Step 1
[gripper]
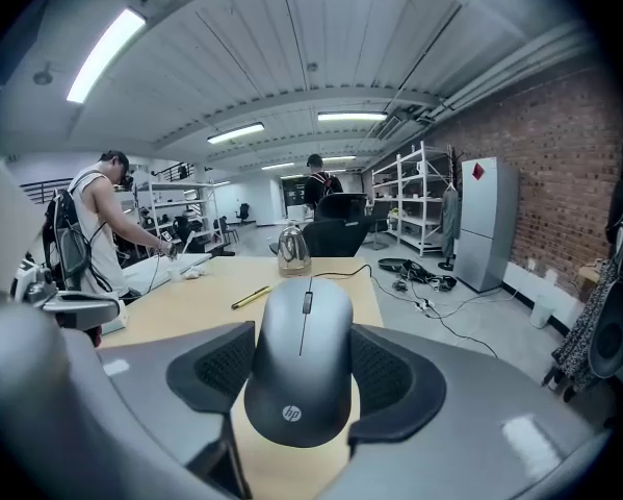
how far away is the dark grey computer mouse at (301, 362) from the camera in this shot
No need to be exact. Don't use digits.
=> Eight centimetres.
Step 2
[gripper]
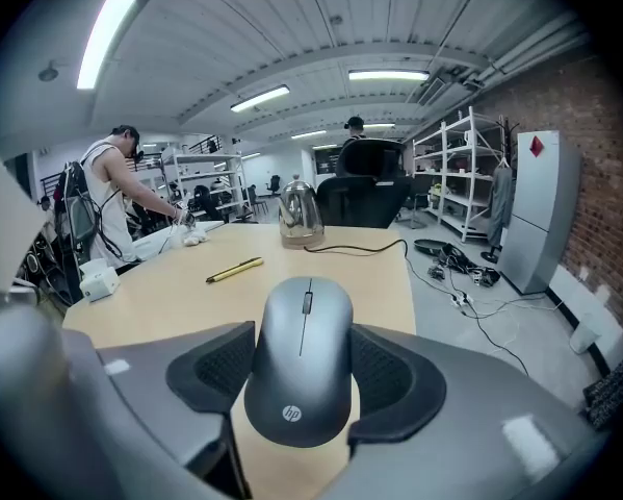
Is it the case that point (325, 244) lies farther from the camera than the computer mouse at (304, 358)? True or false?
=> True.
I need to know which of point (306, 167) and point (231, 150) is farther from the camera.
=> Point (306, 167).
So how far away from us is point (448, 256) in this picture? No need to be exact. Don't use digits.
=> One hundred forty-eight centimetres.
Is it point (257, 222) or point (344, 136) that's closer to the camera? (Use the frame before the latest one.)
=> Point (344, 136).
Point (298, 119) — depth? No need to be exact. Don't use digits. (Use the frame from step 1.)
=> Two hundred seventy-seven centimetres.
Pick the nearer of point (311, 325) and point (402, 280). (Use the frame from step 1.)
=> Point (311, 325).
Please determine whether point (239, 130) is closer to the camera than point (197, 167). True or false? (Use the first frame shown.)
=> True.
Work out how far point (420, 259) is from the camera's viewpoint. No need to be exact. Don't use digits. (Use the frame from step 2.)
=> One hundred seventy-two centimetres.
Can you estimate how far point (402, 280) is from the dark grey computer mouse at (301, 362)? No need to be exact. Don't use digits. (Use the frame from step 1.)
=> Two hundred seventeen centimetres.
